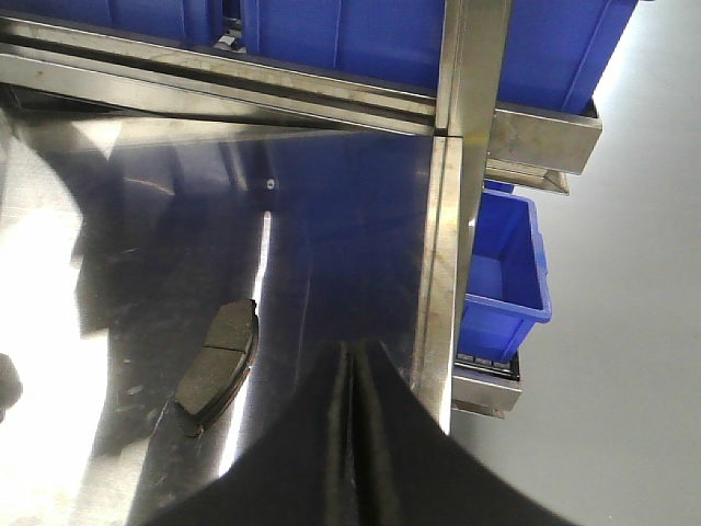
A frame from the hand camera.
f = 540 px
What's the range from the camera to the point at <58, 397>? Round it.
37 centimeters

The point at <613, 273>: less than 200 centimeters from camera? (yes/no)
yes

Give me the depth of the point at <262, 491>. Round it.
6 centimeters

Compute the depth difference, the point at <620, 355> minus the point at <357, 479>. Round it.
128 centimeters

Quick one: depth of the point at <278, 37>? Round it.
69 centimeters

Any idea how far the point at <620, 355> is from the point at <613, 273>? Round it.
31 centimeters

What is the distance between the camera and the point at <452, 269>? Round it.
47 centimeters

